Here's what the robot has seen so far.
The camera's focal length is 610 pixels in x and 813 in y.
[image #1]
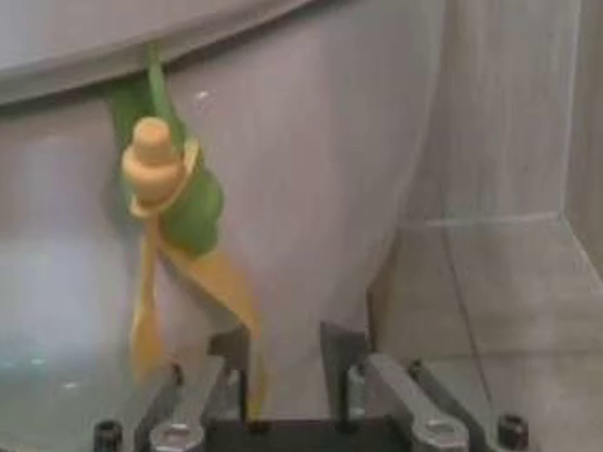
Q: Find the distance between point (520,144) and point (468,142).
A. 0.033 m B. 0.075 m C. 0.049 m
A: B
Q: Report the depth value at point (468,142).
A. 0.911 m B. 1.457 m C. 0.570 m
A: A
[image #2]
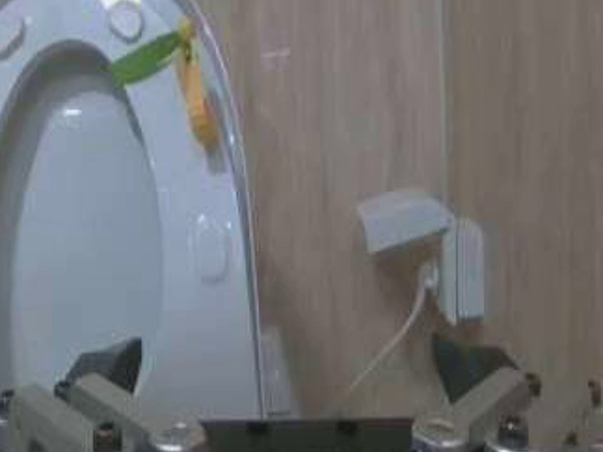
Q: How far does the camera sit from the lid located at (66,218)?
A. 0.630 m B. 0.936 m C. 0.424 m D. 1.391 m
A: A
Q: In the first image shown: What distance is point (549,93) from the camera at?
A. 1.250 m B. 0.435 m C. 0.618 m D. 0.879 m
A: D
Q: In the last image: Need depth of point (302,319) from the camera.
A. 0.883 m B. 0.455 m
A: A
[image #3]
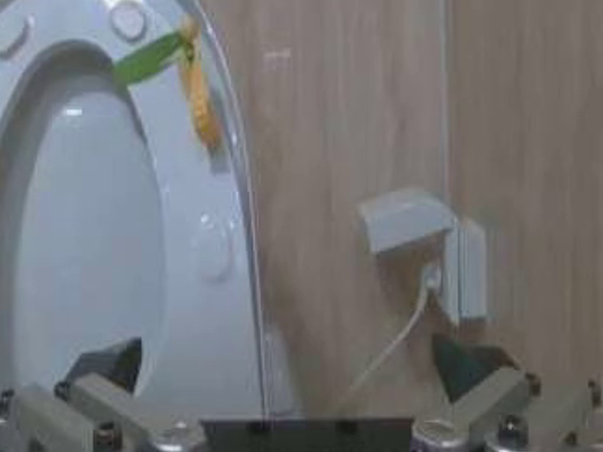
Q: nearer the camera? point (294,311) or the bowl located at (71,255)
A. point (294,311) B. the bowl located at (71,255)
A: B
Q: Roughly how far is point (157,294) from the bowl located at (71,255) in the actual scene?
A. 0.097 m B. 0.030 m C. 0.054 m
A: A
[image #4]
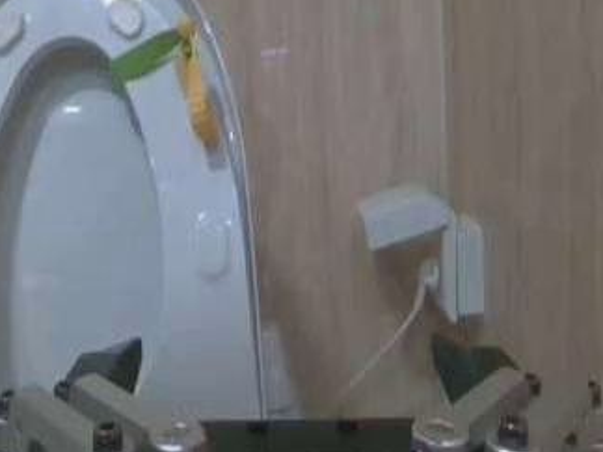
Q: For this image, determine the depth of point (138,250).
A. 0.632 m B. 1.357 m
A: A
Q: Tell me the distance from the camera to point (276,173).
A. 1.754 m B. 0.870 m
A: B
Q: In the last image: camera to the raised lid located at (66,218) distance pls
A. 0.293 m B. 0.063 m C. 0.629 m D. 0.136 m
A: C
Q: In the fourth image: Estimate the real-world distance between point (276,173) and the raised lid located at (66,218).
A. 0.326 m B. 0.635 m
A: A
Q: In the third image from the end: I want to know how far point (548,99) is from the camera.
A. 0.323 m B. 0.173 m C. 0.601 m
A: C
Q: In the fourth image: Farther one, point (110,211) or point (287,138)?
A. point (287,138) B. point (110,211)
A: A
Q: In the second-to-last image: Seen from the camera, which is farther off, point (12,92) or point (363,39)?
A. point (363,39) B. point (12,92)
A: A
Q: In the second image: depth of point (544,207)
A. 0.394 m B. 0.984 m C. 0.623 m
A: C
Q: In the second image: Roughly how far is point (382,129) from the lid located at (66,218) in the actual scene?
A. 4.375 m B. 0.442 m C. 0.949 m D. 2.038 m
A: B
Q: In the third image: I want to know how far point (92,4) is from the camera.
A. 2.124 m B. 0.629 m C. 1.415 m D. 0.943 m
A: B
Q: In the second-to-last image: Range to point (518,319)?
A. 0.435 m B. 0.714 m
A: B
